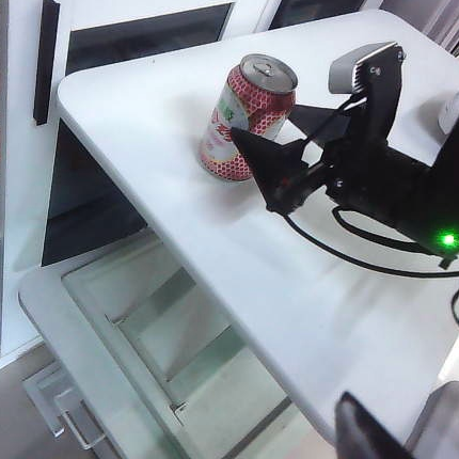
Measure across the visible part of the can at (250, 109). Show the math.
Actual size ≈ 12.1 cm
Endpoints: (218, 176), (276, 59)
Apparent size = sqrt((276 - 218)^2 + (176 - 59)^2) = 131 px
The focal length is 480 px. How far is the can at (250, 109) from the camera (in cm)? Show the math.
Depth = focal length * actual size / apparent size = 480 * 12.1 / 131 = 44.3 cm
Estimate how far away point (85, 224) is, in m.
0.831
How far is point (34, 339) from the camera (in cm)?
106.9
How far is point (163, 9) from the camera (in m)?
0.563
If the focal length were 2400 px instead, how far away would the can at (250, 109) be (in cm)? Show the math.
Depth = focal length * actual size / apparent size = 2400 * 12.1 / 131 = 221.7 cm
